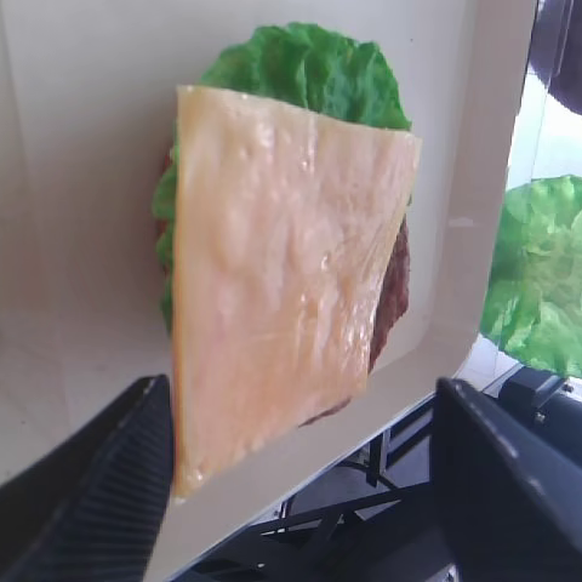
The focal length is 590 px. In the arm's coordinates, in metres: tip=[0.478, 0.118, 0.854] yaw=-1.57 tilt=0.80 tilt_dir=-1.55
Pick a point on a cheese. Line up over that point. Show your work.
Cheese: pixel (294, 194)
Spot straight below the gripper: (238, 366)
Error right in the picture ≈ 0.021 m
Error up in the picture ≈ 0.036 m
Picture right, in the arm's axes = (cos(yaw), sin(yaw)) = (cos(-1.57), sin(-1.57)) = (0.001, -1.000)
Picture up, in the arm's axes = (-sin(yaw), cos(yaw)) = (1.000, 0.001)
Move = error right · picture right + error up · picture up = 0.021 · (0.001, -1.000) + 0.036 · (1.000, 0.001) = (0.036, -0.021) m
Target = tip + move = (0.478, 0.118) + (0.036, -0.021) = (0.514, 0.097) m
Distance to move = √(0.036² + (-0.021)²) = 0.042 m
Lined up before the move (within 0.02 m)? 0.042 ≥ 0.02, so no
